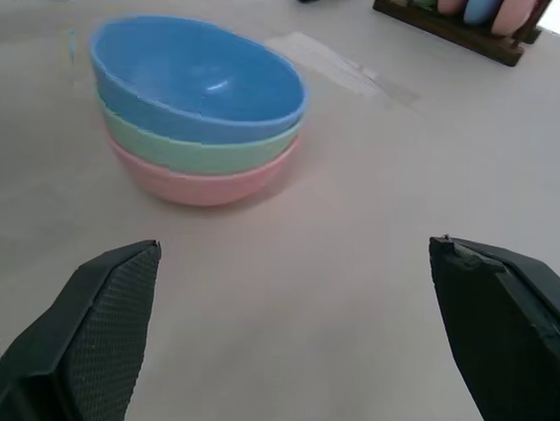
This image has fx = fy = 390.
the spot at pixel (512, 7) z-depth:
47.1 cm
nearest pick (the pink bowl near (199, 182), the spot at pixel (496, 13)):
the pink bowl near (199, 182)
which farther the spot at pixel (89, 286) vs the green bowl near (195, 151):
the green bowl near (195, 151)
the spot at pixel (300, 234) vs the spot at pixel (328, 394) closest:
the spot at pixel (328, 394)
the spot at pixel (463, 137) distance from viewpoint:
38.6 cm
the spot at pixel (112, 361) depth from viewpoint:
6.9 cm
